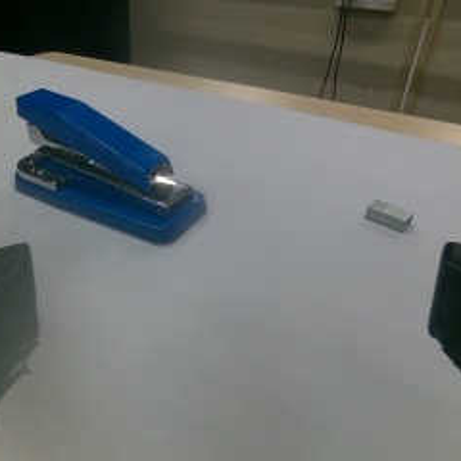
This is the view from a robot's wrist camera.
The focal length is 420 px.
- From the camera's view, is it untrue that the small staple block near (392, 216) is not to the right of the blue stapler?
- yes
- Which object has less sideways clearance from the picture's left border, the small staple block near (392, 216) or the blue stapler?
- the blue stapler
